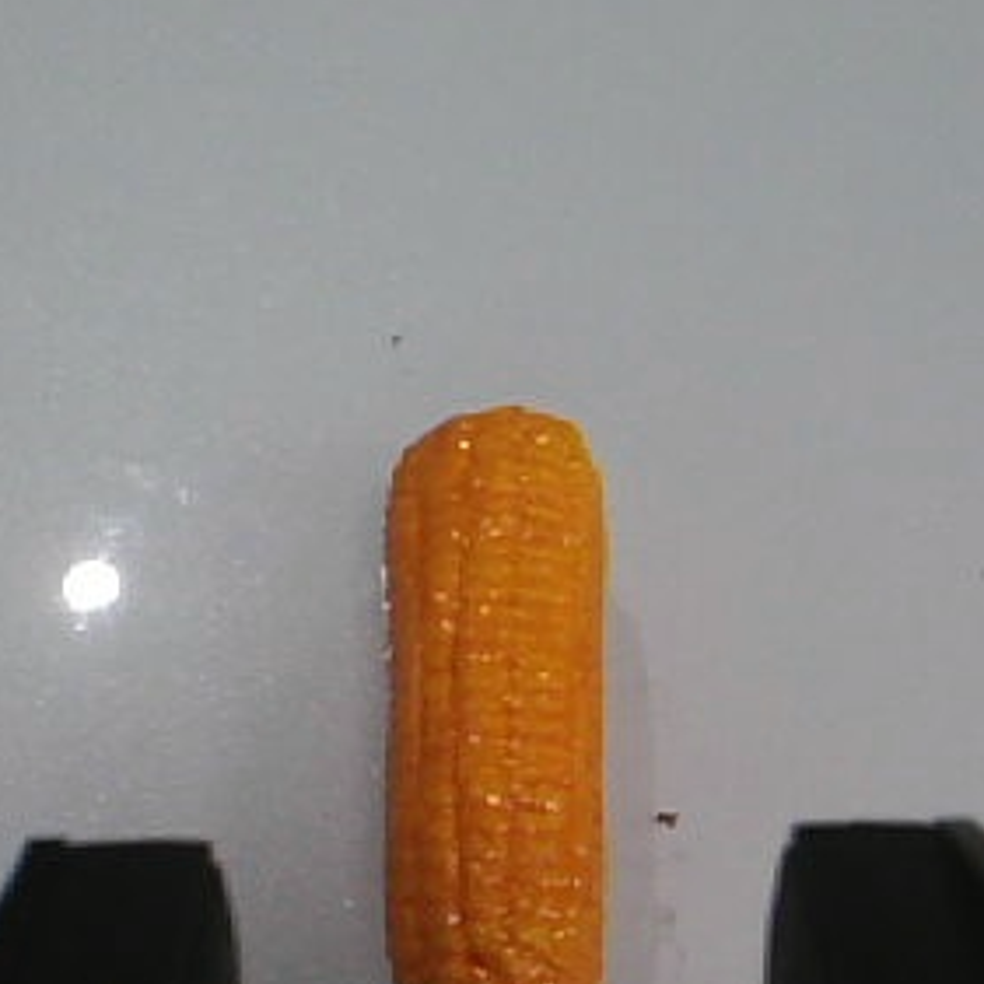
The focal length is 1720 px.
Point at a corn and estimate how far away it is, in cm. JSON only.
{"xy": [499, 495], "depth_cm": 32.6}
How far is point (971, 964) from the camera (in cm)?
9.8
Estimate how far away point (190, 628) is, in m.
0.36
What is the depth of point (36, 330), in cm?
40.4
